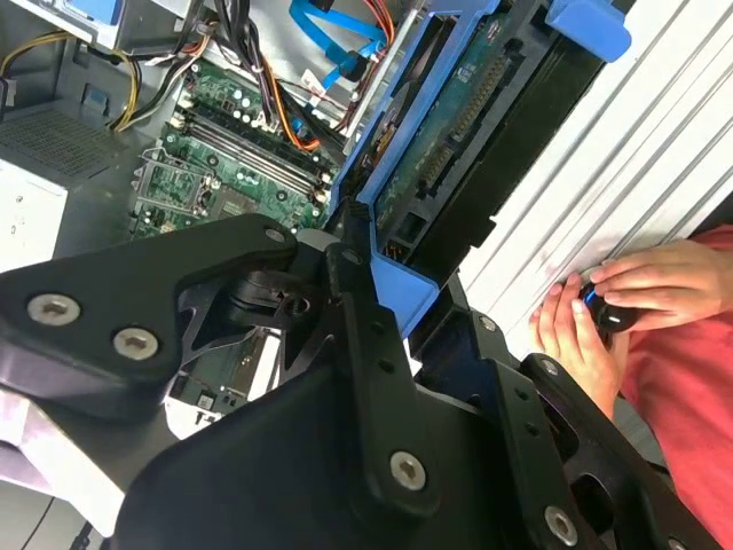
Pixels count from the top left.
Can you tell me which is farther away, point (x=711, y=437) or point (x=77, y=242)?
Answer:
point (x=711, y=437)
Estimate depth: point (x=490, y=49). A rough figure will do.
Answer:
approx. 11 centimetres
depth of point (x=315, y=175)
A rough figure will do.
Answer:
approx. 44 centimetres
depth of point (x=79, y=473)
A rough figure will do.
Answer:
approx. 6 centimetres
Now find how far point (x=490, y=49) is from point (x=711, y=437). A rough figure will do.
Answer:
approx. 67 centimetres
Say how far point (x=423, y=262) is from point (x=79, y=473). A rough figure will do.
Answer:
approx. 9 centimetres
Quick one: depth of point (x=423, y=262)? A rough figure will do.
Answer:
approx. 13 centimetres
